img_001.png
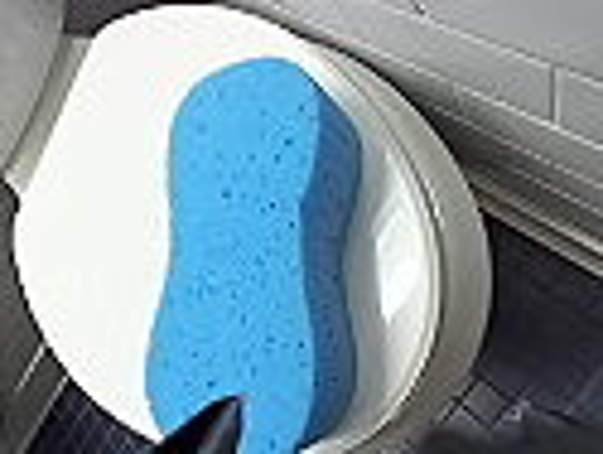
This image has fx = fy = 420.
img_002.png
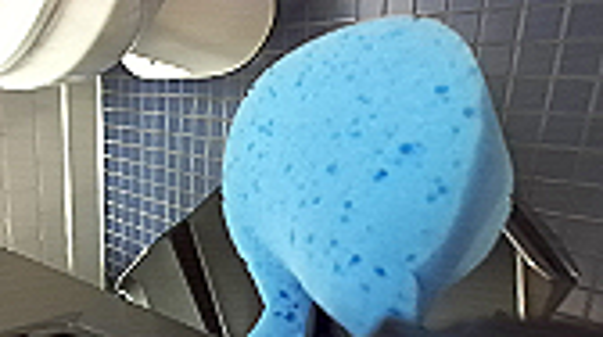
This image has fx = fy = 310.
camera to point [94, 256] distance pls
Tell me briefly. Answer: The camera sees point [94, 256] at a depth of 1.111 meters.
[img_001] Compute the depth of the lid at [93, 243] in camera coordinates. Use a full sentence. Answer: The range from the camera to the lid at [93, 243] is 0.445 meters.
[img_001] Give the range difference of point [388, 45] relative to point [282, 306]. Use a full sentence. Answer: Point [388, 45] sits deeper in the scene than point [282, 306], by 0.109 meters.
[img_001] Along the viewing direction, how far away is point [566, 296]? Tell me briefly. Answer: Along the camera's viewing axis, point [566, 296] is 0.590 meters out.
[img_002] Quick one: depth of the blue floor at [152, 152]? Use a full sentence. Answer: The camera sees the blue floor at [152, 152] at a depth of 0.939 meters.
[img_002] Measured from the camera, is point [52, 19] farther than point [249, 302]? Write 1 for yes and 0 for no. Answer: 0
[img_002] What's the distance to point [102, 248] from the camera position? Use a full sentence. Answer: The estimated depth of point [102, 248] from the camera is 1.133 meters.
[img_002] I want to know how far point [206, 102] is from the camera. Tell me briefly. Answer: Measured from the camera, point [206, 102] is 0.813 meters away.
